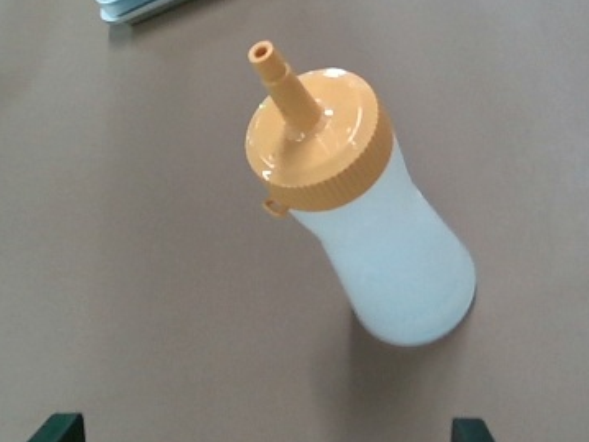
**how far past the surface at (575, 434) is the surface at (178, 117), depth-wise
Roughly is fine.**
0.21 m

**Need the closer of the surface at (58, 74) and the surface at (307, 360) to the camera.**
the surface at (307, 360)

**What depth would a depth sensor at the camera report for the surface at (178, 147)? Roughly is fine.**
0.49 m

